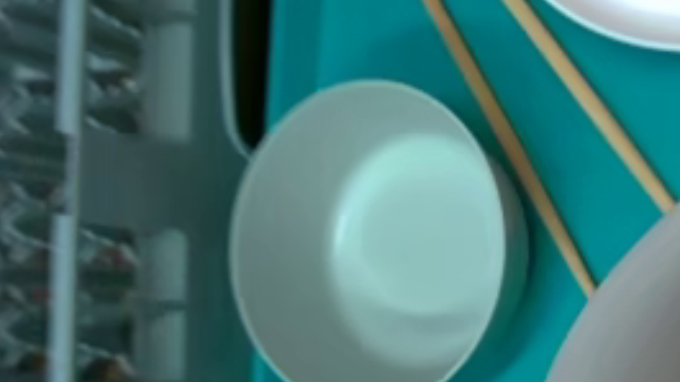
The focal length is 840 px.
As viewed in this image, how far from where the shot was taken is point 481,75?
33.1 cm

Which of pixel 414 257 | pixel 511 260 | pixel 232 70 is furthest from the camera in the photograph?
pixel 232 70

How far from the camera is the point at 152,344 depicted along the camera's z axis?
34.3cm

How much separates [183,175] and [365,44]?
9.4cm

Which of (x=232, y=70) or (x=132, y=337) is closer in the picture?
(x=132, y=337)

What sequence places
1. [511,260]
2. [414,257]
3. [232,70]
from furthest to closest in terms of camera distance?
[232,70] → [414,257] → [511,260]

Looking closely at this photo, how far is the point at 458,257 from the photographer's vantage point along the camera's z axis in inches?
12.93

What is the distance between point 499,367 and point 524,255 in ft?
0.17

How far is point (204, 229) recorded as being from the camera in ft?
1.18

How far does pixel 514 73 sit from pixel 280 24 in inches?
4.35

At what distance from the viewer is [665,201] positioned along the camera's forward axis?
27.8cm

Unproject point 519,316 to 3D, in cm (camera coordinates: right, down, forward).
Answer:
(6.9, 4.9, 31.5)

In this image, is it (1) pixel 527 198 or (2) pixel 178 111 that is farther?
(2) pixel 178 111

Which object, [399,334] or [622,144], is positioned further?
[399,334]

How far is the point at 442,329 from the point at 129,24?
168 mm

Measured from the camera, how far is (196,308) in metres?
0.35

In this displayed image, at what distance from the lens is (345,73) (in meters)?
0.38

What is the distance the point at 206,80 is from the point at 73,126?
0.204 ft

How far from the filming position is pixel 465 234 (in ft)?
1.07

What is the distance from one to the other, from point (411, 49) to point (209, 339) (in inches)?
5.74

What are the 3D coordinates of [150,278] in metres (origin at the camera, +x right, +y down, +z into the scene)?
(-0.071, 0.035, 0.345)

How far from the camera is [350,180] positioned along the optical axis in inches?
14.08

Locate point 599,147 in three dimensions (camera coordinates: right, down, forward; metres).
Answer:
(0.096, -0.017, 0.302)
